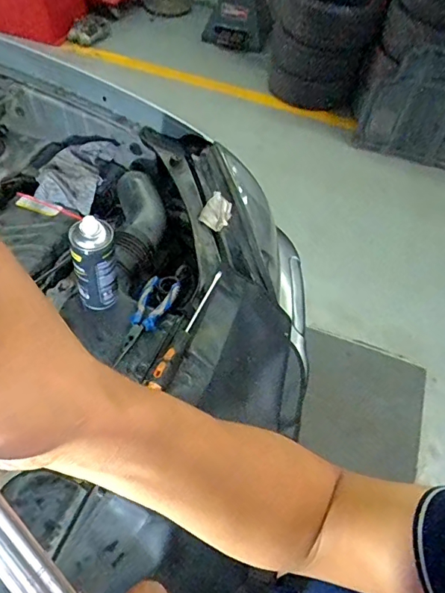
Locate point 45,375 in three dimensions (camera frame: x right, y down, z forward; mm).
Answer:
(-68, 30, 170)

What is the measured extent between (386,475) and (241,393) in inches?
48.12

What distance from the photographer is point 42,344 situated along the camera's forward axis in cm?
17.4

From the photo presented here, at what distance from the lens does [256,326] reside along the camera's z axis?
33.81 inches

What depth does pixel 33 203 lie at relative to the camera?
934 millimetres

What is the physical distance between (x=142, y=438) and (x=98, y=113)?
3.211ft

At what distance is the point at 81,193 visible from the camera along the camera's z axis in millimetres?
985

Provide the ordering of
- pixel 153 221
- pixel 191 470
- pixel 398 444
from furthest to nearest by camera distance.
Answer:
1. pixel 398 444
2. pixel 153 221
3. pixel 191 470

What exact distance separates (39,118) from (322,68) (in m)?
1.941

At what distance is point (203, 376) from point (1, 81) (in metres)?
0.867

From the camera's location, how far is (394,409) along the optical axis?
179.0 centimetres

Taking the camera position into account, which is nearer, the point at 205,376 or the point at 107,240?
the point at 107,240

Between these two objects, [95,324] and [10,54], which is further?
[10,54]

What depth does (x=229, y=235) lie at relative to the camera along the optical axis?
2.933 feet

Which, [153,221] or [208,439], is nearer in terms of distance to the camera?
[208,439]

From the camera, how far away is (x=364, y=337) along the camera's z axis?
6.648ft

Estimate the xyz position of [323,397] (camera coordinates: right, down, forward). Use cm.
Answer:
(41.2, 41.2, 179.6)

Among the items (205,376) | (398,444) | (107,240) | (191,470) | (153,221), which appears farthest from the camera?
(398,444)

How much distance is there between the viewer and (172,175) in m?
0.936

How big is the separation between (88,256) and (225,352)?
29.0cm

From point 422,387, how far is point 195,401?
140.3 cm

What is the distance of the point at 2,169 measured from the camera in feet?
3.476

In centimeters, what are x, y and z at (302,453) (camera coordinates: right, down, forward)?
(6.3, 12.4, 34.8)
